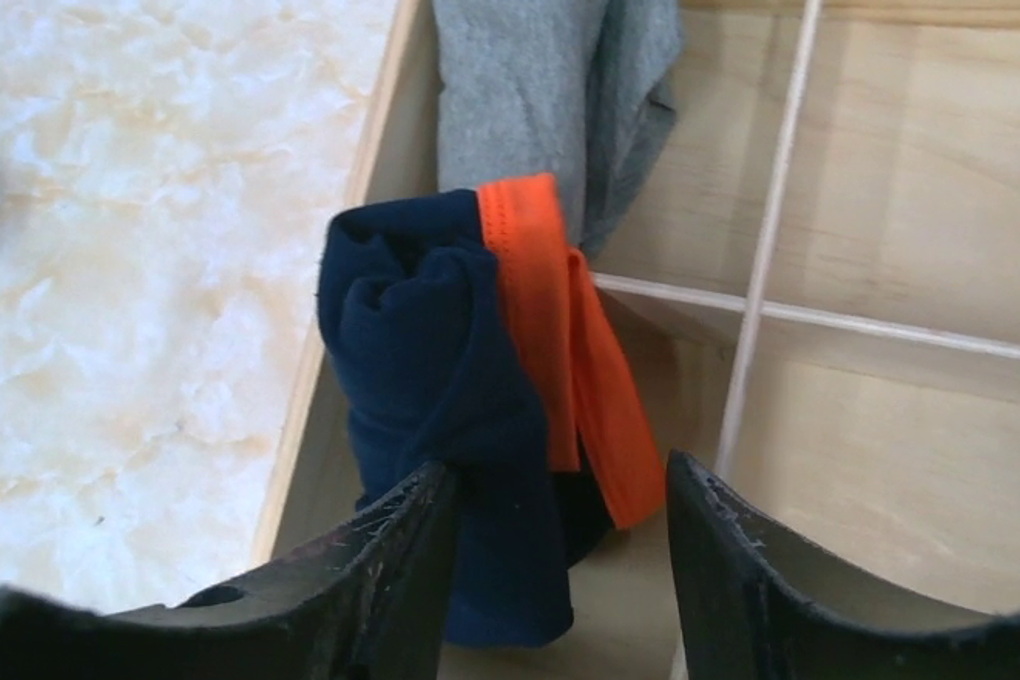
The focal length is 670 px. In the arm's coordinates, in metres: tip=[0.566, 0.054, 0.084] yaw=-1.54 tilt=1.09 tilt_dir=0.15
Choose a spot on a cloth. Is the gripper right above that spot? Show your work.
Cloth: pixel (556, 96)
Going straight down, the gripper lands at: (564, 466)
Gap right in the picture ≈ -0.002 m
Gap up in the picture ≈ 0.090 m
Picture right, in the arm's axes = (cos(yaw), sin(yaw)) = (cos(-1.54), sin(-1.54)) = (0.031, -1.000)
Picture up, in the arm's axes = (-sin(yaw), cos(yaw)) = (1.000, 0.031)
Move = gap right × picture right + gap up × picture up = -0.002 × (0.031, -1.000) + 0.090 × (1.000, 0.031) = (0.090, 0.005) m
Target = tip + move = (0.566, 0.054) + (0.090, 0.005) = (0.656, 0.059) m
Distance to move = √(0.090² + 0.005²) = 0.090 m
Lined up (within 0.02 m)? 0.090 ≥ 0.02, so no
